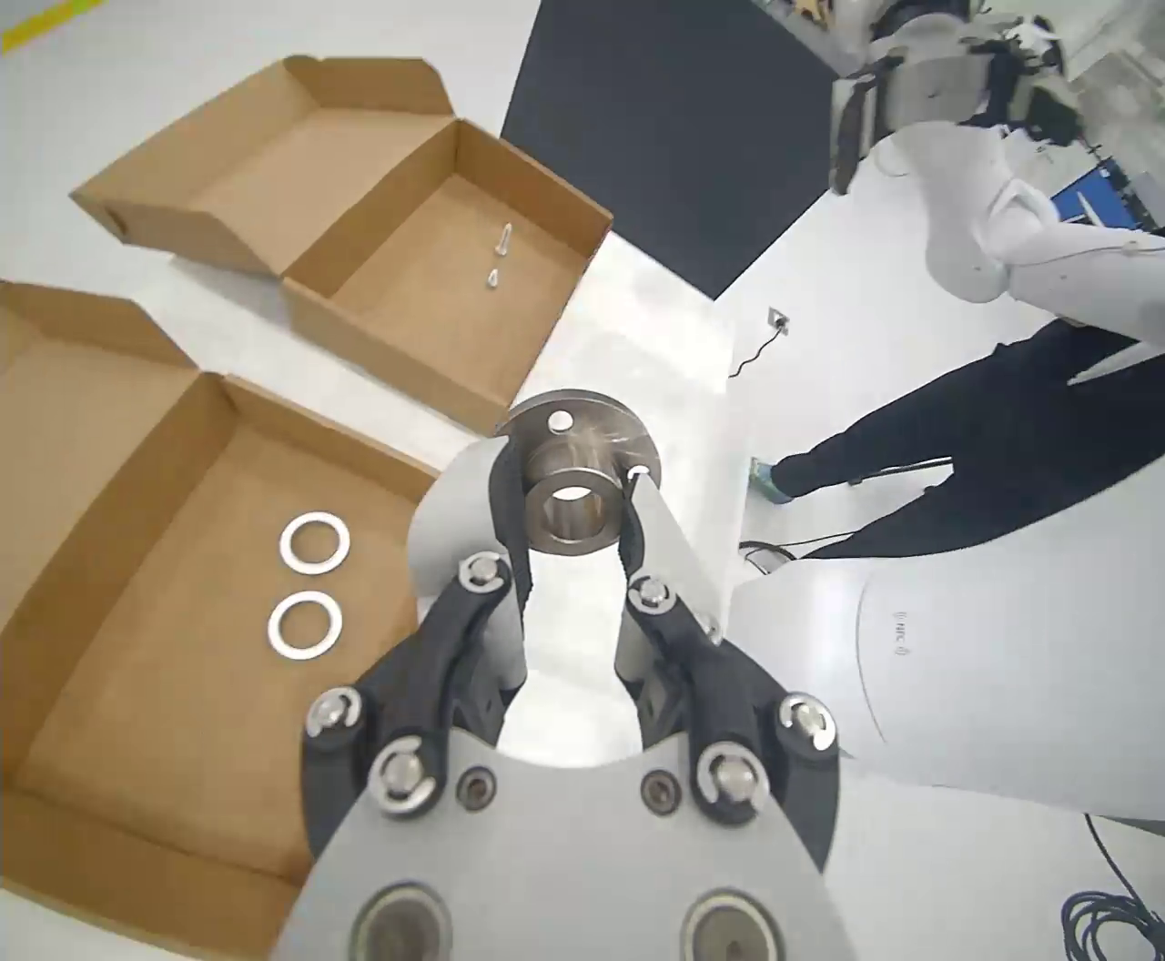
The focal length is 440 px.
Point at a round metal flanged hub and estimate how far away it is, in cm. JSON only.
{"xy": [580, 445], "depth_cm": 11.6}
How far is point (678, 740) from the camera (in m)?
0.07
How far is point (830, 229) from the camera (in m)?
2.51
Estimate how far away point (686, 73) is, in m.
0.84
